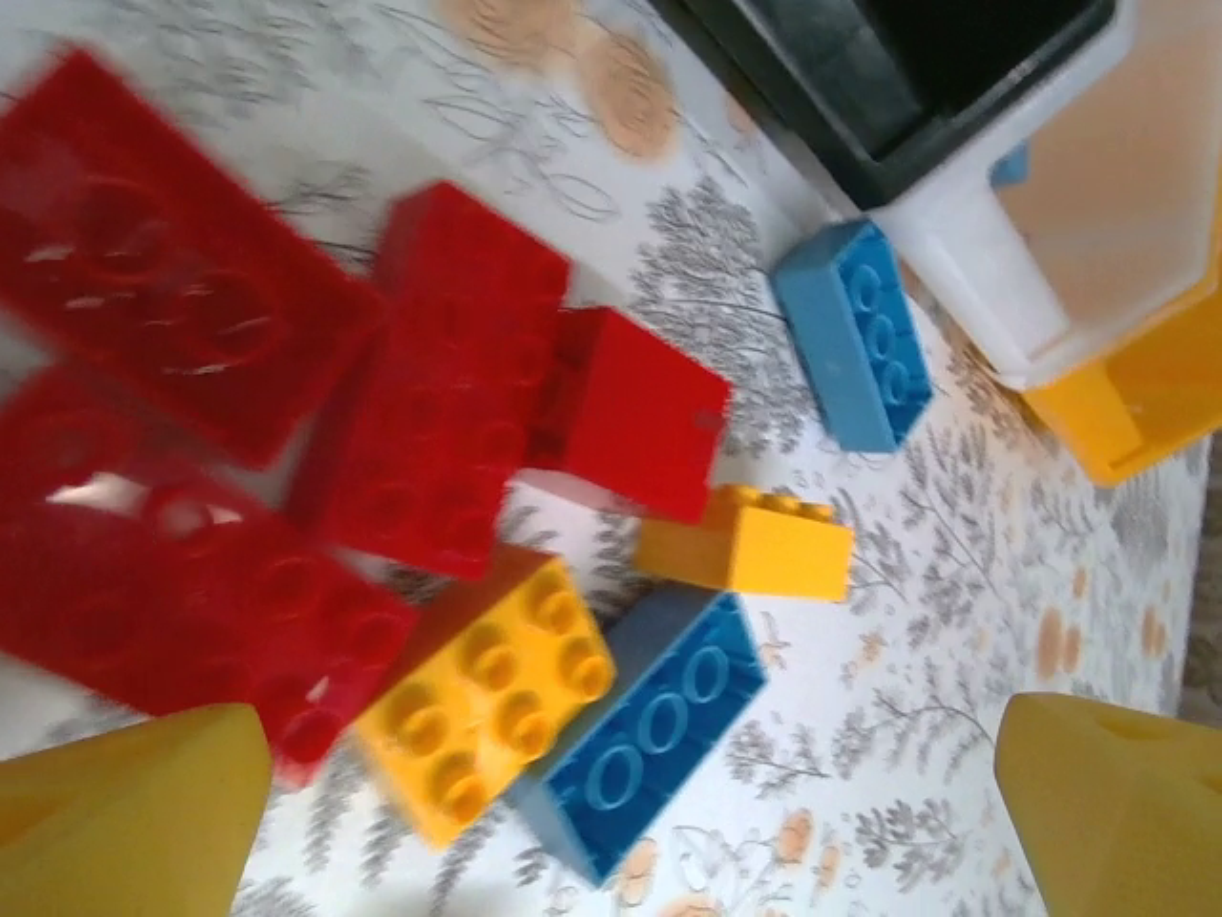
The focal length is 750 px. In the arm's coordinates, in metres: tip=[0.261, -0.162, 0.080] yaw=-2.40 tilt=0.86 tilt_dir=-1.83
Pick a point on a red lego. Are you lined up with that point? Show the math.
Red lego: at (142, 258)
Going straight down, the gripper lands at: (440, 658)
Error right in the picture ≈ -0.043 m
Error up in the picture ≈ 0.061 m
Picture right, in the arm's axes = (cos(yaw), sin(yaw)) = (cos(-2.40), sin(-2.40)) = (-0.737, -0.675)
Picture up, in the arm's axes = (-sin(yaw), cos(yaw)) = (0.675, -0.737)
Move = error right · picture right + error up · picture up = -0.043 · (-0.737, -0.675) + 0.061 · (0.675, -0.737) = (0.073, -0.016) m
Goal = tip + move = (0.261, -0.162) + (0.073, -0.016) = (0.334, -0.178) m
Distance to move = √(0.073² + (-0.016)²) = 0.075 m
Lined up (within 0.02 m)? 0.075 ≥ 0.02, so no
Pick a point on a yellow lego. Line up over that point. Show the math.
Yellow lego: at (506, 658)
Going straight down, the gripper lands at: (440, 658)
Error right in the picture ≈ 0.013 m
Error up in the picture ≈ -0.002 m
Picture right, in the arm's axes = (cos(yaw), sin(yaw)) = (cos(-2.40), sin(-2.40)) = (-0.737, -0.675)
Picture up, in the arm's axes = (-sin(yaw), cos(yaw)) = (0.675, -0.737)
Move = error right · picture right + error up · picture up = 0.013 · (-0.737, -0.675) + (-0.002) · (0.675, -0.737) = (-0.011, -0.007) m
Goal = tip + move = (0.261, -0.162) + (-0.011, -0.007) = (0.250, -0.169) m
Distance to move = √((-0.011)² + (-0.007)²) = 0.013 m
Lined up to begin with (within 0.02 m)? 0.013 < 0.02, so yes
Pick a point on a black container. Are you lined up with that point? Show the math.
Black container: at (881, 85)
Going straight down, the gripper lands at: (440, 658)
Error right in the picture ≈ 0.106 m
Error up in the picture ≈ 0.120 m
Picture right, in the arm's axes = (cos(yaw), sin(yaw)) = (cos(-2.40), sin(-2.40)) = (-0.737, -0.675)
Picture up, in the arm's axes = (-sin(yaw), cos(yaw)) = (0.675, -0.737)
Move = error right · picture right + error up · picture up = 0.106 · (-0.737, -0.675) + 0.120 · (0.675, -0.737) = (0.003, -0.160) m
Goal = tip + move = (0.261, -0.162) + (0.003, -0.160) = (0.264, -0.322) m
Distance to move = √(0.003² + (-0.160)²) = 0.160 m
Lined up (within 0.02 m)? 0.160 ≥ 0.02, so no
